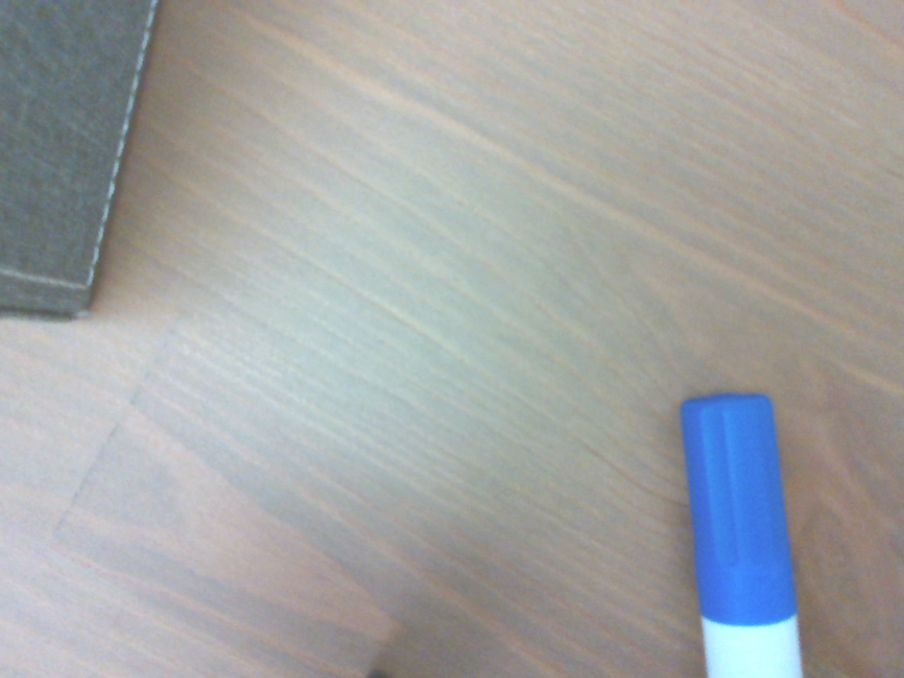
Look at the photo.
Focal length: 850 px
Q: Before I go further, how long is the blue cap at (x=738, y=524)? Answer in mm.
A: 37 mm, roughly.
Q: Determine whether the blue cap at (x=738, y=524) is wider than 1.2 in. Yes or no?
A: No
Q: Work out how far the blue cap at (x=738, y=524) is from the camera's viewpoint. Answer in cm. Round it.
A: Close to 14 cm.
